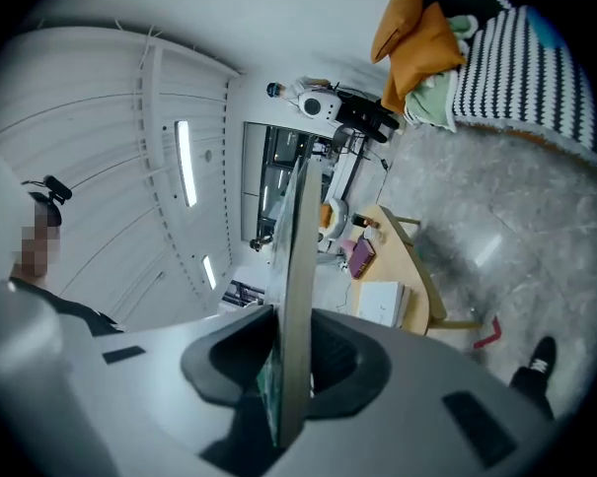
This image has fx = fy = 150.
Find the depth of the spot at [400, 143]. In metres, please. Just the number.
1.42
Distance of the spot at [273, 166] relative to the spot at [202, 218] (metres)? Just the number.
2.03
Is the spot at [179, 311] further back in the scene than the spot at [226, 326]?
yes
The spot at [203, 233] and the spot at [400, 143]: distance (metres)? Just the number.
3.85
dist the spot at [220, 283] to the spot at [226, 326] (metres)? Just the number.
5.20
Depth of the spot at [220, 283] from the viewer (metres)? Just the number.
4.39
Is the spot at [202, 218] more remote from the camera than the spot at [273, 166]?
no
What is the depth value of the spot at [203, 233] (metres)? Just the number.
3.02
